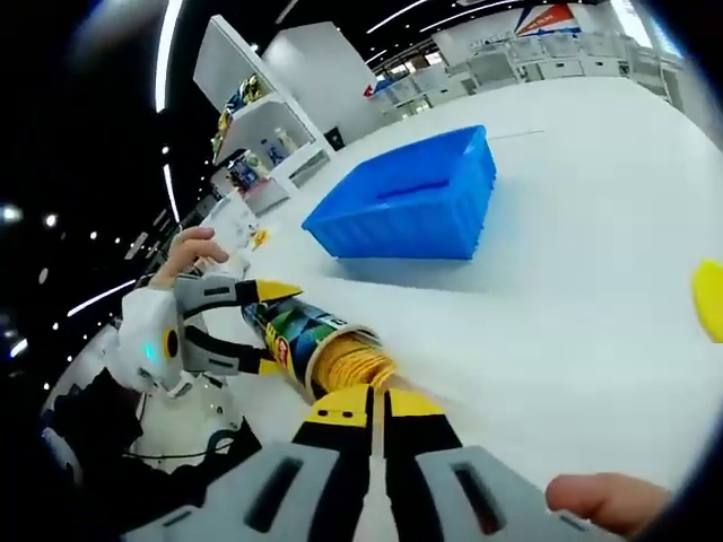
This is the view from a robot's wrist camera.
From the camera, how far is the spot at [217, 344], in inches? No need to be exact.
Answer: about 8 inches
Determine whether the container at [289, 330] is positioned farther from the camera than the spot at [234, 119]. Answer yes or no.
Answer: no
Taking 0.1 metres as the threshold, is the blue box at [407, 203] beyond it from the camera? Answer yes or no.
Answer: yes
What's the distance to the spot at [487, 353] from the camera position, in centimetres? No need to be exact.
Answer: about 14 centimetres
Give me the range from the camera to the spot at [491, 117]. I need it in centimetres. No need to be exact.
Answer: about 43 centimetres
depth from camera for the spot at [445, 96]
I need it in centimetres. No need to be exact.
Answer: about 177 centimetres
